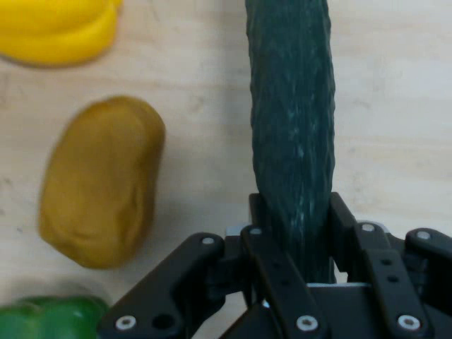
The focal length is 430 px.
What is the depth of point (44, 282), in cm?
25.9
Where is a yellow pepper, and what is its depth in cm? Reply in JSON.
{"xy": [61, 28], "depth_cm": 23.6}
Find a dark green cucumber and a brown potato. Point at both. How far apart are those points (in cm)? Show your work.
Dark green cucumber: pixel (291, 141), depth ~ 17.2 cm
Brown potato: pixel (99, 179), depth ~ 21.8 cm
Difference across the image ~ 9.2 cm
Depth difference = 21.8 - 17.2 = 4.6 cm
Total distance = sqrt(difference across the image**2 + depth difference**2) = sqrt(9.2**2 + 4.6**2) = 10.3 cm
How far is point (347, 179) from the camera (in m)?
0.263
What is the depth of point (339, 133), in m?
0.269
